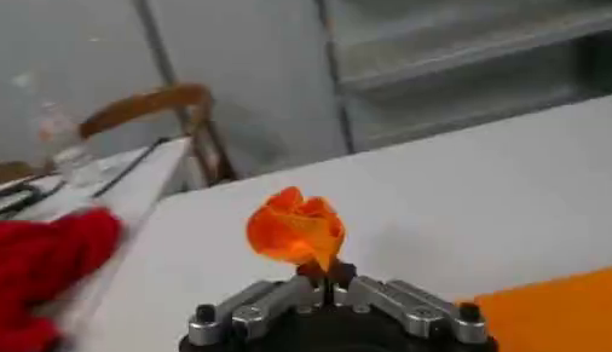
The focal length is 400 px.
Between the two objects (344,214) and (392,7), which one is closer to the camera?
(344,214)

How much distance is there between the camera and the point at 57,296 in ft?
1.55

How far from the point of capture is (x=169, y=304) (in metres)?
0.42

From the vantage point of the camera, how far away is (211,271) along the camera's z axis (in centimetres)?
45.5

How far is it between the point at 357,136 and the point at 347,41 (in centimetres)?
37.3

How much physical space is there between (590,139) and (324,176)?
0.34 meters

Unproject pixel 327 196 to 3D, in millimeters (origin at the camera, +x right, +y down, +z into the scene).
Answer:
(28, 27, 536)

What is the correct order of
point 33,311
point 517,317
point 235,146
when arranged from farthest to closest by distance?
point 235,146 > point 33,311 > point 517,317

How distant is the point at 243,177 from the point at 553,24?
4.573 ft

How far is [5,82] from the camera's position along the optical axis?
1.80m

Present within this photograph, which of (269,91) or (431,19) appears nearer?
(431,19)

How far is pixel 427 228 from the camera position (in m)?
0.43

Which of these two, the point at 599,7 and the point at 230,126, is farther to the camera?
the point at 230,126

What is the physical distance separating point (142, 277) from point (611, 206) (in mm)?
511

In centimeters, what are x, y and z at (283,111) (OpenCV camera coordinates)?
(-10.3, -29.0, 180.4)

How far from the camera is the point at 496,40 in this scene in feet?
3.91

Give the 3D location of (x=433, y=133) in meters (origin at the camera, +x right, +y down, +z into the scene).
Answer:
(0.504, -0.168, 1.585)

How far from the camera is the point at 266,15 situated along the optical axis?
1607 mm

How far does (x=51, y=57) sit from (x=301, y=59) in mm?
1118

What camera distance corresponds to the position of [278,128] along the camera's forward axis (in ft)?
6.08

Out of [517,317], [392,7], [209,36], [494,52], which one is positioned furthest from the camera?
[209,36]

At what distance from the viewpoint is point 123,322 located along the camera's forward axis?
0.41m

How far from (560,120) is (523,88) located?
1124 millimetres
